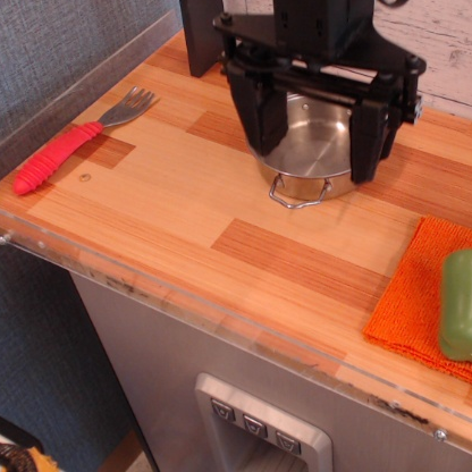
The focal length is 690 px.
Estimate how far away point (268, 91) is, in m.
0.33
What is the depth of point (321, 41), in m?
0.29
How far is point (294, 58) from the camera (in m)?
0.29
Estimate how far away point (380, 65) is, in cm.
28.7
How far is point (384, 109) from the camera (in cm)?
29.2
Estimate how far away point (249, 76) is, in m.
0.31
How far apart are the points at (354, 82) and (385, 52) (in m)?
0.02
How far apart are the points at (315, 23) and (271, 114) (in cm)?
7.0
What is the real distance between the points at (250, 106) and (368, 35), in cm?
6.5
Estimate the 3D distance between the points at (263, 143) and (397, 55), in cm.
8.6
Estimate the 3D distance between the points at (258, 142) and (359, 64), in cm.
7.6
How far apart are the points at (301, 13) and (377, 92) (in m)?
0.05
